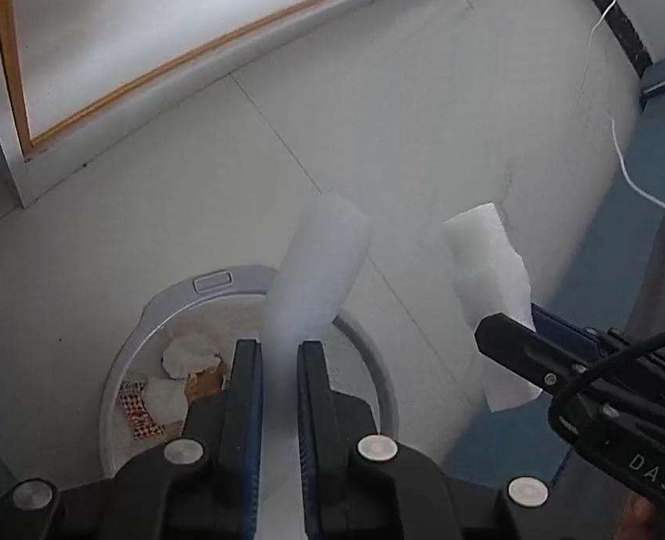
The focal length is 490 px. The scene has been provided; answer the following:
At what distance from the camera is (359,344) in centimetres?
30.6

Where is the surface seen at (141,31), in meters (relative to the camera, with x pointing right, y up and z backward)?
(-0.134, 0.171, -0.300)

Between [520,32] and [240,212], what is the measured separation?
2.481 ft

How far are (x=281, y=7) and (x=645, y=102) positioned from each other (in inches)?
47.58

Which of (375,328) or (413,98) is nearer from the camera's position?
(375,328)

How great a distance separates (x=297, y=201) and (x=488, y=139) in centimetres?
37.9

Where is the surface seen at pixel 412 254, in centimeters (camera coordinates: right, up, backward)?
(10.1, 1.9, -61.2)

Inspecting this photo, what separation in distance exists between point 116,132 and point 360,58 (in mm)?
367

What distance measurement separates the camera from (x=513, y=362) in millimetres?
193

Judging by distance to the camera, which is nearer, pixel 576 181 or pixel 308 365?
pixel 308 365

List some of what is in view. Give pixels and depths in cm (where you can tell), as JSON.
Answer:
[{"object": "round white bin", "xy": [375, 363]}, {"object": "thin foam strip", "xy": [321, 269], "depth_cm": 12.5}, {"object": "white cable", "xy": [638, 191]}, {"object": "thicker foam block", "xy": [485, 269], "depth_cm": 20.9}, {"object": "pale tiled floor", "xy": [434, 143], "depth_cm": 67.1}, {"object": "printed wrapper", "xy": [138, 415]}]

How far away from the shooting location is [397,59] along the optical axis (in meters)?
0.668

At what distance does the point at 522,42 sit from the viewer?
874 millimetres

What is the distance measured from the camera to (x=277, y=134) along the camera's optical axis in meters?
0.543

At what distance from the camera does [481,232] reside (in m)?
0.213

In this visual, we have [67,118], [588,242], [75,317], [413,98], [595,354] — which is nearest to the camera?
[595,354]

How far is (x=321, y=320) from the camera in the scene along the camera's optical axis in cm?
12.4

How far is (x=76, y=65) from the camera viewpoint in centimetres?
27.3
